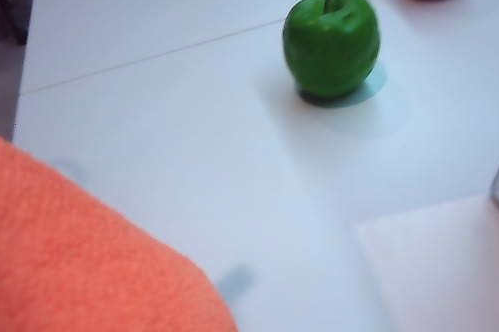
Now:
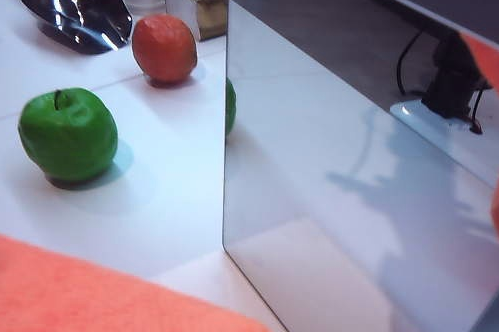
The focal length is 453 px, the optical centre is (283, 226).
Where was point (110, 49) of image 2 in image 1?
out of view
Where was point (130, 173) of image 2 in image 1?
[382, 94]
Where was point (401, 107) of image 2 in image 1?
out of view
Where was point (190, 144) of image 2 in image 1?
[453, 66]
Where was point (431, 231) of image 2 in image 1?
out of view
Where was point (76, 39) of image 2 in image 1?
out of view
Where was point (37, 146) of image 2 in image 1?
[300, 52]
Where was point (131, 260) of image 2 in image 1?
[379, 190]
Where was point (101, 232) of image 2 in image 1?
[348, 154]
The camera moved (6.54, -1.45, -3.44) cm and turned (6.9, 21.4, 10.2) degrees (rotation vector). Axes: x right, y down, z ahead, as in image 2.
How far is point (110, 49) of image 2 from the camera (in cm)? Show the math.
Same point in image 1: out of view, so can't triangulate
Depth by eye ≈ 60.4 cm
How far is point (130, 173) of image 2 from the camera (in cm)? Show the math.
Same point in image 1: (382, 94)
Lens distortion: small
Without the rotation = (382, 94) rotated by (-6.9, -21.4, -10.2) degrees = (191, 152)
Parallax in x = 191 - 130 = 61 px
Pixels from centre = 191 - 283 = -92 px
Depth = (focal length × move right - pixels from centre × move ahead) / parallax = (453 × 6.54 - (-92) × (-3.44)) / 61 = (2962.62 - 316.48) / 61 = 2646.14 / 61 = 43.4 cm
